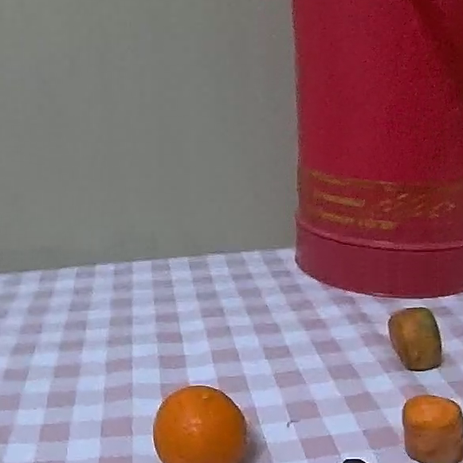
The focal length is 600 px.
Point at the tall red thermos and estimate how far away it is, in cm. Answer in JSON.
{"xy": [396, 52], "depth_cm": 32.6}
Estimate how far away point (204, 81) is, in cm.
47.5
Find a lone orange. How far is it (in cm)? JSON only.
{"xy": [198, 432], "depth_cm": 23.0}
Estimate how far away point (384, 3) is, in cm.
31.4
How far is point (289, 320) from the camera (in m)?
0.371
